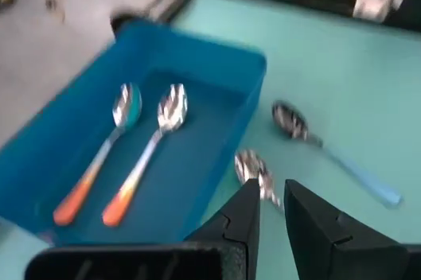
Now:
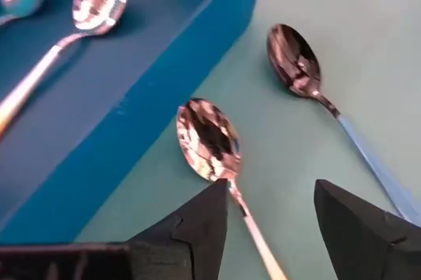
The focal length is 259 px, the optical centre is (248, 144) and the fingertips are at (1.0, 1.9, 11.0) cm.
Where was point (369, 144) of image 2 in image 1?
[347, 159]
